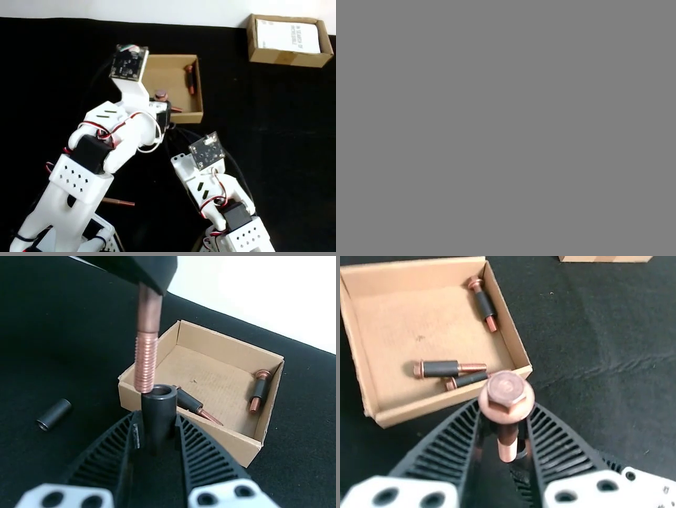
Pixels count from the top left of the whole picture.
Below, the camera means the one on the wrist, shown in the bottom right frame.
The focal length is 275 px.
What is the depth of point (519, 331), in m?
0.358
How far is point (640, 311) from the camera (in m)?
0.444
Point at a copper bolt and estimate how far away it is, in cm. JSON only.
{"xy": [506, 393], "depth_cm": 10.2}
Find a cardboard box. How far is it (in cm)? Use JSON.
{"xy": [401, 318], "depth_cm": 32.0}
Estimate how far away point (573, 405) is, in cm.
32.3
